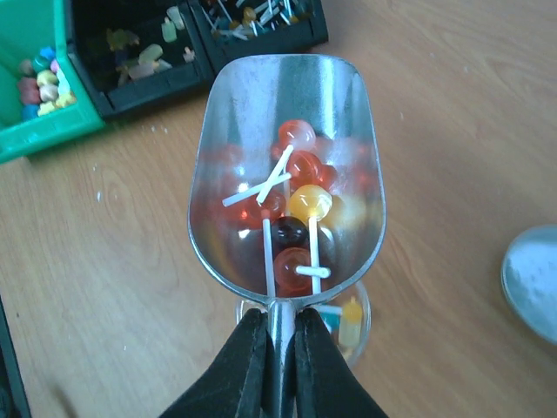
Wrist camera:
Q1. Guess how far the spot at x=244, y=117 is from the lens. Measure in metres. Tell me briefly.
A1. Approximately 0.135 m.

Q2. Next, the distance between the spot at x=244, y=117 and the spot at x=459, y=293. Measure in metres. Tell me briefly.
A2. Roughly 0.213 m in a straight line.

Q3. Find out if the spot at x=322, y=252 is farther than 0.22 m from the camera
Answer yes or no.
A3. no

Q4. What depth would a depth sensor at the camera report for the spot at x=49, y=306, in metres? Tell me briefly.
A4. That's 0.295 m.

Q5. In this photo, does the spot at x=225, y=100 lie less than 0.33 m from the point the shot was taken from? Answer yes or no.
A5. yes

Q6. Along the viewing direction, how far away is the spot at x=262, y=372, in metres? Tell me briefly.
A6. The depth is 0.071 m.

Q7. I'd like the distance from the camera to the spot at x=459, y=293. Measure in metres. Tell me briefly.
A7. Depth: 0.252 m.

